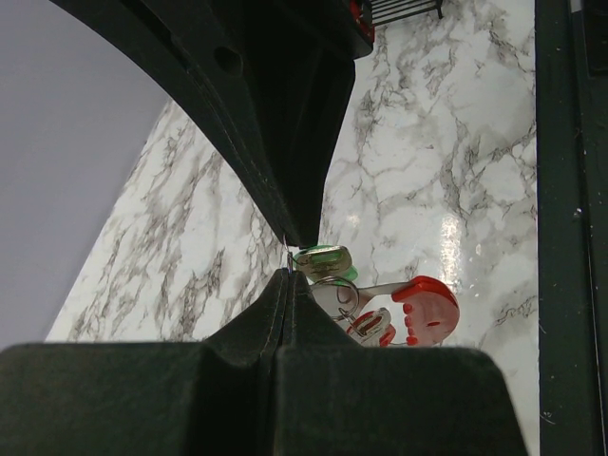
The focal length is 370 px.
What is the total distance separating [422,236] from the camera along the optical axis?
1.288 ft

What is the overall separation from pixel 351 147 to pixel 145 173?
1.436 feet

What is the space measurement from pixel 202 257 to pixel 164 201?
174mm

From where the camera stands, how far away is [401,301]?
0.168 metres

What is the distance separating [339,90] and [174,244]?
1.588ft

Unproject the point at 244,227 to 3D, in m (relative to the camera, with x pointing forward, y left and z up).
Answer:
(0.523, 0.087, 0.007)

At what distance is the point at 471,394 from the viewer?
0.101ft

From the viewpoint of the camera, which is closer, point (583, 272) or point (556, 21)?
point (583, 272)

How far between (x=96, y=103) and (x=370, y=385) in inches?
32.74

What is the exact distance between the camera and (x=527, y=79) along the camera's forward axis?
16.65 inches

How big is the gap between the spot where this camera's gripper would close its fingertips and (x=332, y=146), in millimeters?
59

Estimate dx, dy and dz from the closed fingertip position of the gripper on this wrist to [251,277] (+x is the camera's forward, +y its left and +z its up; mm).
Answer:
(325, 64, -39)

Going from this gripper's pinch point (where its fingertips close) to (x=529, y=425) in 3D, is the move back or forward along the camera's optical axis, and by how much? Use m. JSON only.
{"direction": "forward", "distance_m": 0.130}

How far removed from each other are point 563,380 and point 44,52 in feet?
2.770

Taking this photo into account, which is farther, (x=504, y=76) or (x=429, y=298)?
(x=504, y=76)

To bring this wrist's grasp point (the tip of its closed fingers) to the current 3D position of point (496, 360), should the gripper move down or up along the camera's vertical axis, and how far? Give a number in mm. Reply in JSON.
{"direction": "down", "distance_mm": 88}

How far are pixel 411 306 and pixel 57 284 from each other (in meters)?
0.684

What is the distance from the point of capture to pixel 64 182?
65.6 centimetres

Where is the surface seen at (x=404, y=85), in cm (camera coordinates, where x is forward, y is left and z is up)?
(51.1, -13.5, 20.4)

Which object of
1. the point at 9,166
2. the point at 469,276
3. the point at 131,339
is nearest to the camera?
the point at 469,276

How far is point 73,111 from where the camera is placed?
0.670 m

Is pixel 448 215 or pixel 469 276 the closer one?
pixel 469 276

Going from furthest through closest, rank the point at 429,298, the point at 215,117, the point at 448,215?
the point at 448,215 → the point at 429,298 → the point at 215,117

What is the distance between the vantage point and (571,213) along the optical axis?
1.112 feet

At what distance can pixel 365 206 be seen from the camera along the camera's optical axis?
0.445 meters

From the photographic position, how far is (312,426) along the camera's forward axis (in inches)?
1.16

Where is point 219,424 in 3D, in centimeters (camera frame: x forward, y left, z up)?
(4.5, 1.0, -2.3)
